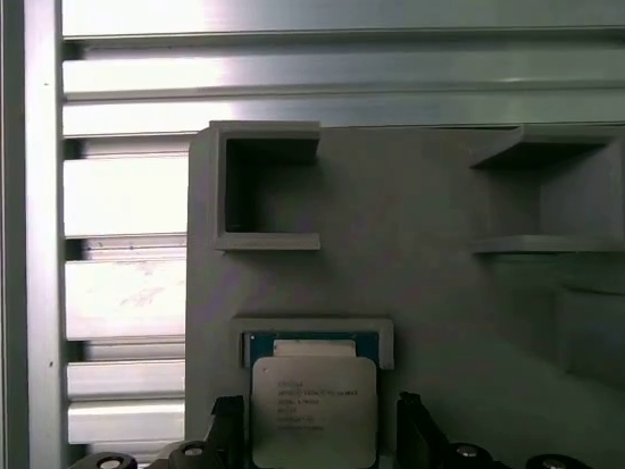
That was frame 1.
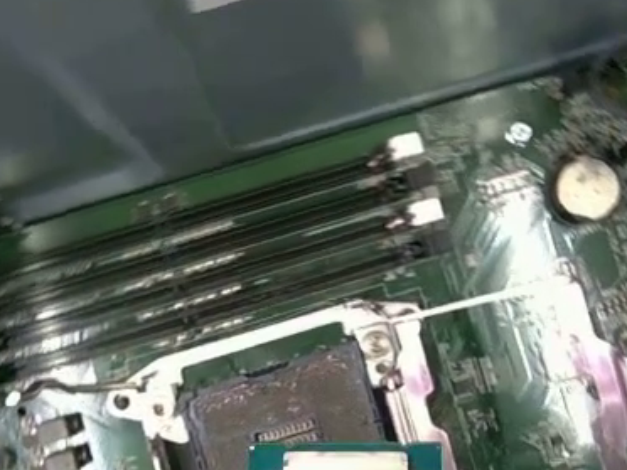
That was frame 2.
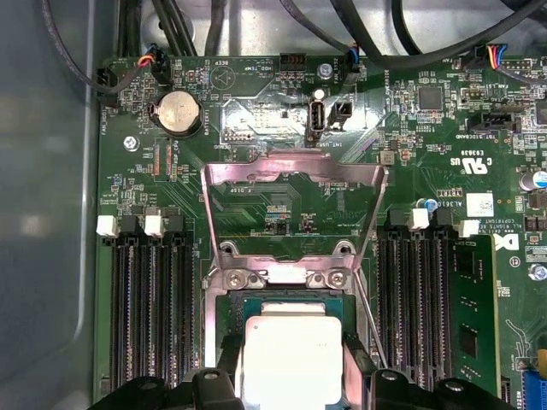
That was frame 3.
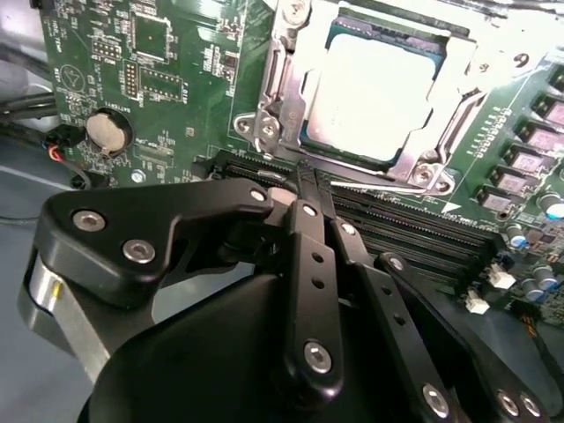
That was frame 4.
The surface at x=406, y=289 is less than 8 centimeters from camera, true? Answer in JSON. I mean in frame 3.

{"estimate": false}

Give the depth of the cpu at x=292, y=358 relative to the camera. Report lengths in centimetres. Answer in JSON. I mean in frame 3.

{"estimate_cm": 14.5}

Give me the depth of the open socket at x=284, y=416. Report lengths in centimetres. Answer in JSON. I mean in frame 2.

{"estimate_cm": 20.5}

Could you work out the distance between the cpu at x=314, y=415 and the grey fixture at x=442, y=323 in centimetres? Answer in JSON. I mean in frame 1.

{"estimate_cm": 6.0}

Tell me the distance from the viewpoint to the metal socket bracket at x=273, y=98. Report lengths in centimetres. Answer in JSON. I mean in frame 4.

{"estimate_cm": 14.3}

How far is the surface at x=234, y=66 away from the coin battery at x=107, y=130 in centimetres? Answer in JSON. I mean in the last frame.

{"estimate_cm": 7.3}

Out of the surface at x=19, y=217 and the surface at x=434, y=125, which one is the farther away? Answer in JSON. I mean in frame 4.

{"estimate": "surface at x=19, y=217"}

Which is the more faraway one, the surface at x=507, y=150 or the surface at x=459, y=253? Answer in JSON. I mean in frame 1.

{"estimate": "surface at x=459, y=253"}

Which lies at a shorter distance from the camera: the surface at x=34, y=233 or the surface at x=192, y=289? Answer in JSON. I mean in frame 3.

{"estimate": "surface at x=34, y=233"}

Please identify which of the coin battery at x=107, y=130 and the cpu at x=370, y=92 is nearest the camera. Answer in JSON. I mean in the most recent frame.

{"estimate": "cpu"}

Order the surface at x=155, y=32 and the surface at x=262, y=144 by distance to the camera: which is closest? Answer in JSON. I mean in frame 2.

{"estimate": "surface at x=155, y=32"}

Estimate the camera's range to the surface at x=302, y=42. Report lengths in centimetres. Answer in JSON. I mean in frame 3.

{"estimate_cm": 18.1}

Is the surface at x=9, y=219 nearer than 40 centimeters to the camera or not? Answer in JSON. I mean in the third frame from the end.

{"estimate": true}

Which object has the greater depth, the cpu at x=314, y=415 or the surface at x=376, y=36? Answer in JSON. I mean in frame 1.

{"estimate": "surface at x=376, y=36"}

